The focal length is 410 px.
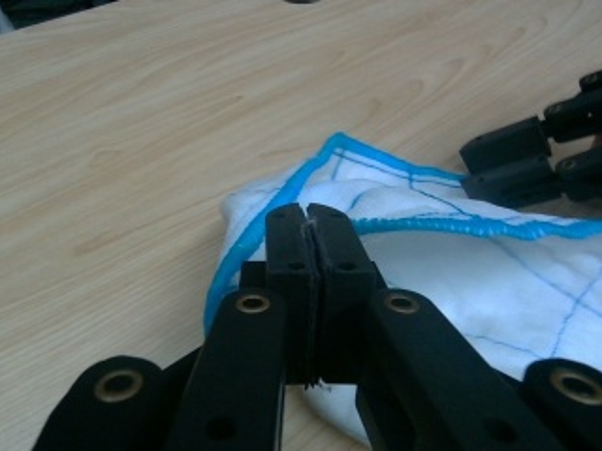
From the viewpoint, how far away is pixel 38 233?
20.1cm

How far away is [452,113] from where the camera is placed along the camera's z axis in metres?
0.28

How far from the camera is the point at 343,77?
11.97 inches

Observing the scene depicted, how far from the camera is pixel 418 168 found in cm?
24.2

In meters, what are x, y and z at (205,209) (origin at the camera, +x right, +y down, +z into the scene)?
(-0.052, -0.009, 0.219)

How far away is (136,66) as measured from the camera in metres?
0.30

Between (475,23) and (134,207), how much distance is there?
32.8 centimetres

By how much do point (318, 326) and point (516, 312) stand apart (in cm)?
12.9

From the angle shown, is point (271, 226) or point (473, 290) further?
point (473, 290)

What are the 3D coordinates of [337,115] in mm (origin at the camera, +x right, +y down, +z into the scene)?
(24, -74, 277)

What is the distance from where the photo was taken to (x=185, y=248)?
20.3 cm

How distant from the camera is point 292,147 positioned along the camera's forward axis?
254 mm

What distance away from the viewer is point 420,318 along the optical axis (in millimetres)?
71

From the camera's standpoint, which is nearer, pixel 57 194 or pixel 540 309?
pixel 540 309

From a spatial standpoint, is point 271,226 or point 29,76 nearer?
point 271,226

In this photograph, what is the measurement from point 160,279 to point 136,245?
0.03m

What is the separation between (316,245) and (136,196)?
0.16 metres
